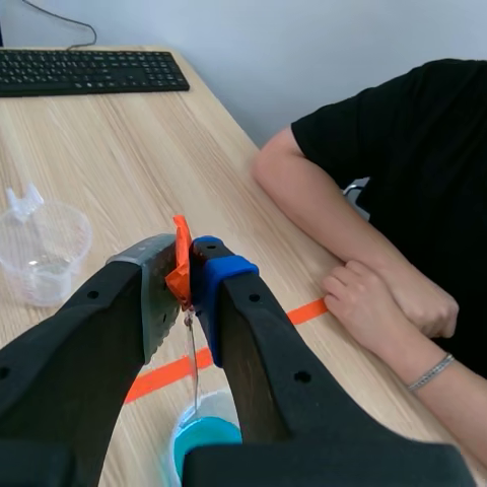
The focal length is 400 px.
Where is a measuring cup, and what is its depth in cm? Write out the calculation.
Position in the image: (40, 240)
Endpoints: (16, 294), (56, 201)
Apparent size = √((56 - 16)² + (294 - 201)²) = 101 px
Actual size ≈ 10.3 cm
Depth = focal length · actual size / apparent size = 400 · 10.3 / 101 = 40.8 cm
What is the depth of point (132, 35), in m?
0.860
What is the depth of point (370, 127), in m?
0.537
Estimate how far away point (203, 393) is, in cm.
41.9
